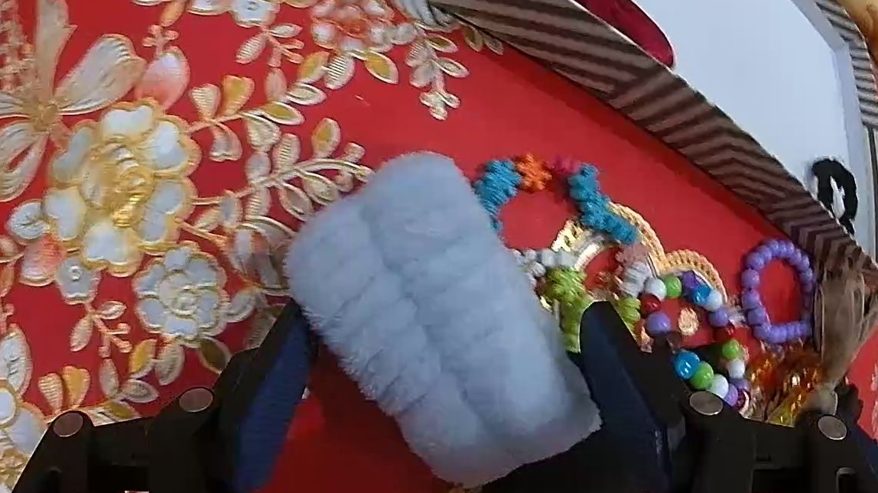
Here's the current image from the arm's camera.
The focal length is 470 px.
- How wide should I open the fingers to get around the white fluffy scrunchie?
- approx. 4.5 cm
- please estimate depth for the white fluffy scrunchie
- approx. 9.9 cm
